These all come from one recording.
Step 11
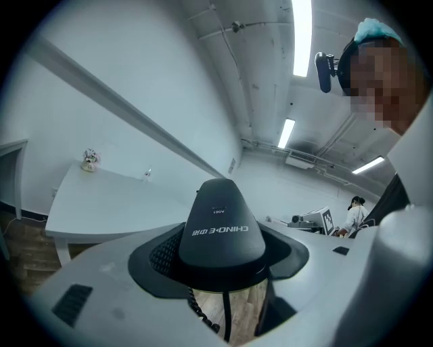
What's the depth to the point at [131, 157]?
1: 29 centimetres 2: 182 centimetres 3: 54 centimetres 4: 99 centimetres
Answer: 4: 99 centimetres
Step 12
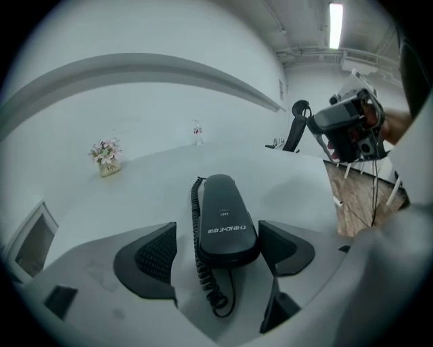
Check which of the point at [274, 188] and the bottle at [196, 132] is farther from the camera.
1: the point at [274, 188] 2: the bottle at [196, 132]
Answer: 2: the bottle at [196, 132]
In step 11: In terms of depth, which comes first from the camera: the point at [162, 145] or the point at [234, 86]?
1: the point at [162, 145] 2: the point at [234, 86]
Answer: 1: the point at [162, 145]
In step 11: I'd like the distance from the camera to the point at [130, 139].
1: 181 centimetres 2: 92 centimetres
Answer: 2: 92 centimetres
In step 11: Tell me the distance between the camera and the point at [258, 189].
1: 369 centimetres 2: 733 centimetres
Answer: 1: 369 centimetres
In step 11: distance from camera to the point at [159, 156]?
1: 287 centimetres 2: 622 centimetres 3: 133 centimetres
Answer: 3: 133 centimetres
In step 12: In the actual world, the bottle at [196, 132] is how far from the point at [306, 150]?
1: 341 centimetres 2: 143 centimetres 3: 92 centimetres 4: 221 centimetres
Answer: 1: 341 centimetres
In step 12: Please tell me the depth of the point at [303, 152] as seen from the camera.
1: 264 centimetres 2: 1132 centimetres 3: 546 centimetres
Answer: 1: 264 centimetres
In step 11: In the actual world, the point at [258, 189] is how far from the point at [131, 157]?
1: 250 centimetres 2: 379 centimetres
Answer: 2: 379 centimetres
